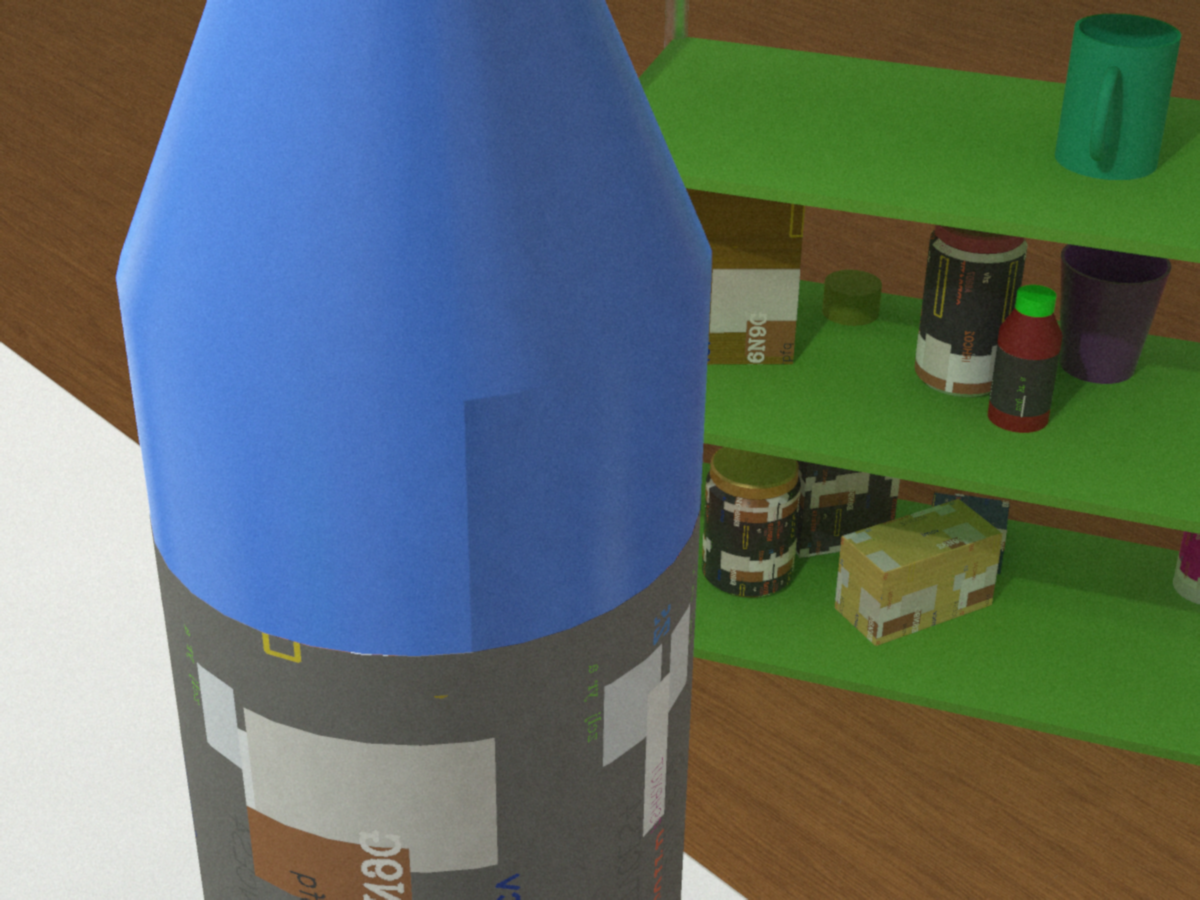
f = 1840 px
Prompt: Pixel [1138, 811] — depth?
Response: ~1.44 meters

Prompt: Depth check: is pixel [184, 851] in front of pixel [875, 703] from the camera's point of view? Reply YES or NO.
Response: YES

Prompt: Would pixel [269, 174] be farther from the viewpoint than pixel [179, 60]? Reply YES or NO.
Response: NO

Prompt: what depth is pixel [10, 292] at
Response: ~2.16 meters

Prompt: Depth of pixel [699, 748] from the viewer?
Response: ~1.49 meters

